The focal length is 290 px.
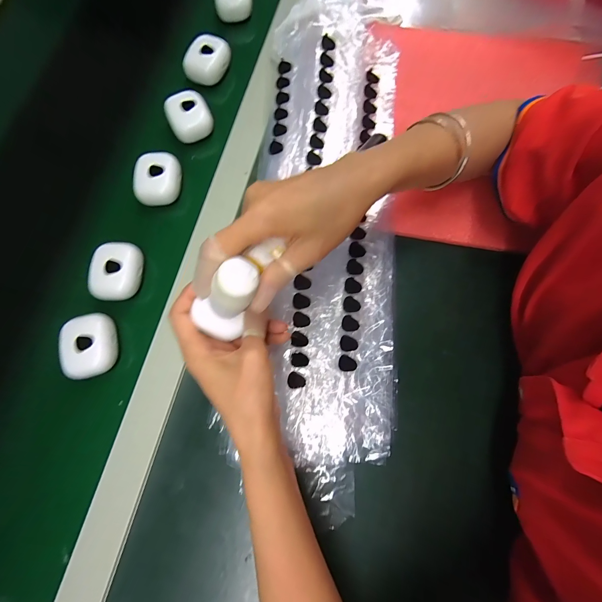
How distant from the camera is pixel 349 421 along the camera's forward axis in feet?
0.884

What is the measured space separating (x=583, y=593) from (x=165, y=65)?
3.561 ft

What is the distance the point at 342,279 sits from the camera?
29.2 centimetres

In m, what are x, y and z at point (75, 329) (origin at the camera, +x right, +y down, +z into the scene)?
(-0.217, 0.028, 0.280)

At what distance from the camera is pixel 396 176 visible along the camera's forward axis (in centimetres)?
19.5

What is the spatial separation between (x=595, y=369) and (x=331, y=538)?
23.1 centimetres

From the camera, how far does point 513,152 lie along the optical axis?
0.239 metres

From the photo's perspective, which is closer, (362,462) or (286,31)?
(362,462)

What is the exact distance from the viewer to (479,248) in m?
0.306

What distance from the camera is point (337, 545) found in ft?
0.800

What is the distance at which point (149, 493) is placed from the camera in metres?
0.260

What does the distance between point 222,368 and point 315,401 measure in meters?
0.108

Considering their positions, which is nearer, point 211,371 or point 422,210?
point 211,371

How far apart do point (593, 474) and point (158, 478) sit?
1.030 feet

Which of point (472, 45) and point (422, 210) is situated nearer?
point (422, 210)

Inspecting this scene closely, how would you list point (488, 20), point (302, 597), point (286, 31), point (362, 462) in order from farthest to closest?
point (488, 20), point (286, 31), point (362, 462), point (302, 597)

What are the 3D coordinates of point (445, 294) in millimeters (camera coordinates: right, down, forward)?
(150, -7, 302)

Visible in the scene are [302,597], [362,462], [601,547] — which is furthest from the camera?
[362,462]

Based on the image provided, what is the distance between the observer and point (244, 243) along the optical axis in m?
0.174

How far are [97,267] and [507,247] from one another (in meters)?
0.420

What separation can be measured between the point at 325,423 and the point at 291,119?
0.320 m

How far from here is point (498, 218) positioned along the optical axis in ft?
1.007

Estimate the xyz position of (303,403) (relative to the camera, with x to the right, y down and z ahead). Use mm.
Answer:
(2, 95, 270)
